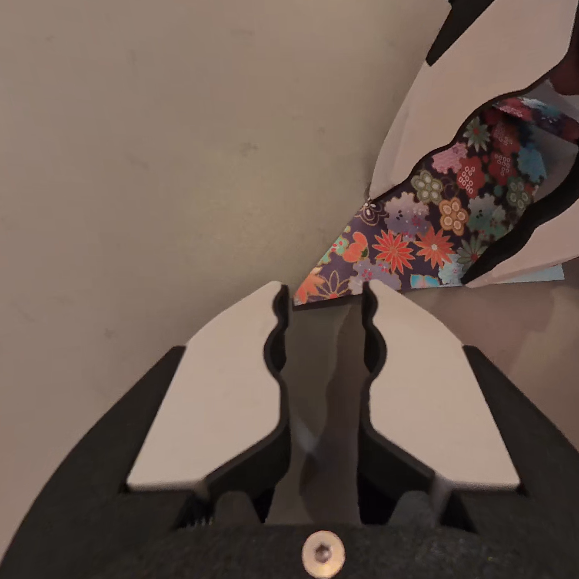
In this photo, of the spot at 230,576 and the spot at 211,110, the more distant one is the spot at 211,110.
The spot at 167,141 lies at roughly six inches from the camera.
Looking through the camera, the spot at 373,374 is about four inches away.
